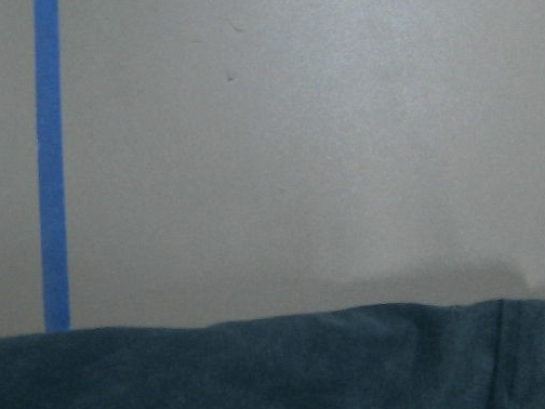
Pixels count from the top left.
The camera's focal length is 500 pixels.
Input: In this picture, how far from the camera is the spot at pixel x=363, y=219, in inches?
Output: Around 7.9 in
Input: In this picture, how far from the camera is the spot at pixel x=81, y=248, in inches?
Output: Around 7.5 in
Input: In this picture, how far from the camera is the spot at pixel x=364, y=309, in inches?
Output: Around 7.1 in
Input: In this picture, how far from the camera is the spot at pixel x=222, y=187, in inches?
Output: Around 7.8 in
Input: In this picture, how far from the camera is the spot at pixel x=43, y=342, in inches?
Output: Around 6.5 in
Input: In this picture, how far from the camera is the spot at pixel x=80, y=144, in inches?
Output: Around 7.7 in
